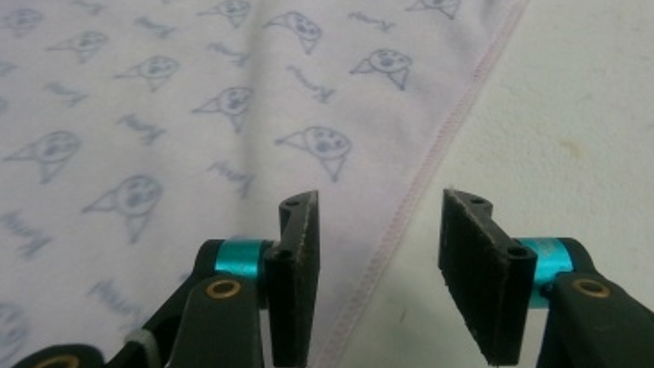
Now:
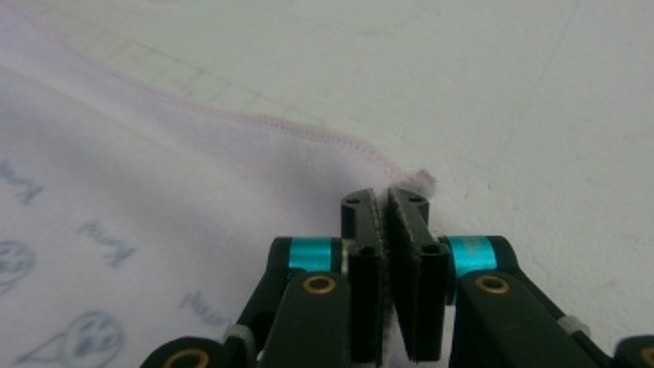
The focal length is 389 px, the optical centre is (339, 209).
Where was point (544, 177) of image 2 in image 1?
[527, 38]
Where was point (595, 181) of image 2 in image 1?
[567, 39]
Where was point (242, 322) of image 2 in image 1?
on the gripper
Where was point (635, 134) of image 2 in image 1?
[595, 11]
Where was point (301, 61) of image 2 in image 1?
out of view
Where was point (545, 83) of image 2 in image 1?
out of view
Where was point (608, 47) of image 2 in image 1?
out of view
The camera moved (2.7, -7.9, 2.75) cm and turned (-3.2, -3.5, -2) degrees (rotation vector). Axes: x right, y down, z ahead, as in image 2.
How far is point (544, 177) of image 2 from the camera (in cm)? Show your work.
Same point in image 1: (527, 38)
Lens distortion: small
With the camera's turn undone = (527, 38) rotated by (3.2, 3.5, 2) degrees = (570, 13)
Parallax in y = 13 - 177 = -164 px
Pixels from centre = 13 - 209 = -196 px
Depth = (focal length * move down - pixels from centre * move ahead) / parallax = (389 * (-7.9) - (-196) * 2.75) / (-164) = (-3073.1 - (-539)) / (-164) = -2534.1 / (-164) = 15.5 cm
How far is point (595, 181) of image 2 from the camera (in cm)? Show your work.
Same point in image 1: (567, 39)
Lens distortion: small
With the camera's turn undone = (567, 39) rotated by (3.2, 3.5, 2) degrees = (614, 14)
Parallax in y = 14 - 181 = -167 px
Pixels from centre = 14 - 209 = -195 px
Depth = (focal length * move down - pixels from centre * move ahead) / parallax = (389 * (-7.9) - (-195) * 2.75) / (-167) = (-3073.1 - (-536.25)) / (-167) = -2536.85 / (-167) = 15.2 cm
